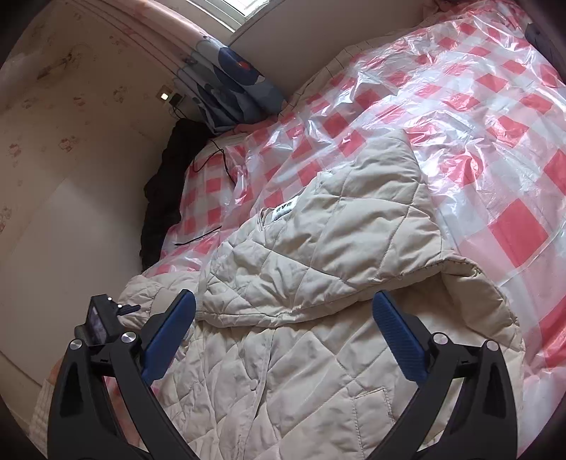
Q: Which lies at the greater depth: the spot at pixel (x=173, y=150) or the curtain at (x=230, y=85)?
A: I think the spot at pixel (x=173, y=150).
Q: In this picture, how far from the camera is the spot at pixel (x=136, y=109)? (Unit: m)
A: 0.879 m, roughly.
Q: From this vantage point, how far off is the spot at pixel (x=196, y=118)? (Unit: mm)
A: 906 mm.
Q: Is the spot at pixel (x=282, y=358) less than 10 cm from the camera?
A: No.
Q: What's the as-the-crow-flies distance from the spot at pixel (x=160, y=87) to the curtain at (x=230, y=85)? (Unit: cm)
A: Roughly 45.4 cm in a straight line.
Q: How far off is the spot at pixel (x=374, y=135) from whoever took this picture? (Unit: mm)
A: I'd say 359 mm.
